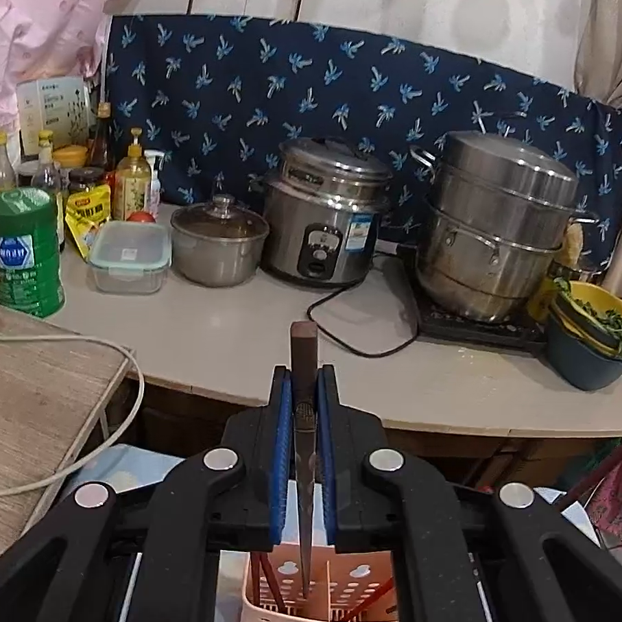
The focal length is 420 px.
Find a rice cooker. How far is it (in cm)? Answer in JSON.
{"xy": [327, 204], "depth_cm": 75.1}
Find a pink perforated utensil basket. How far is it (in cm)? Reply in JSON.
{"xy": [342, 582], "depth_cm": 28.1}
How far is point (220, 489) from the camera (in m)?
0.072
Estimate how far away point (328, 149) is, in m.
0.787
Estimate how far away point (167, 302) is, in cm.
69.9
